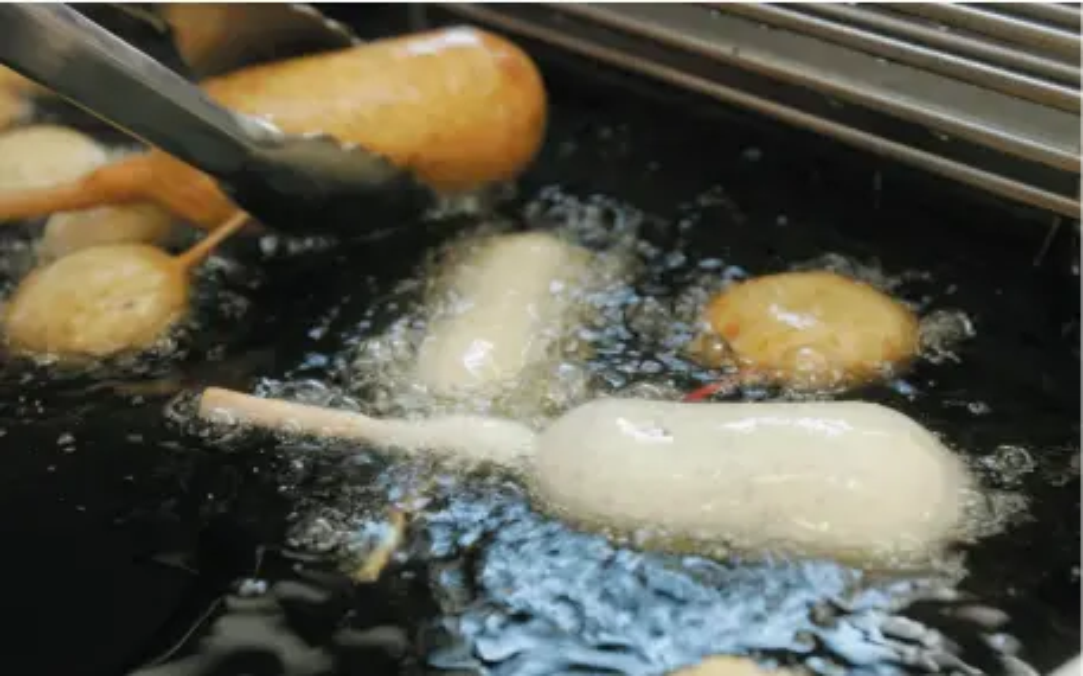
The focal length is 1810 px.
how much behind the fried dough ball @ 809,330 is pixel 840,136
=> 0.07 m more distance.
How far is the wooden stick handle @ 377,430 from where the picture was taken?
=> Depth: 0.41 m.
How far into the scene is pixel 77,518, counting from the camera?
=> Depth: 0.40 m.
Looking at this photo, what's the depth of pixel 380,378?
=> Approximately 0.44 m.
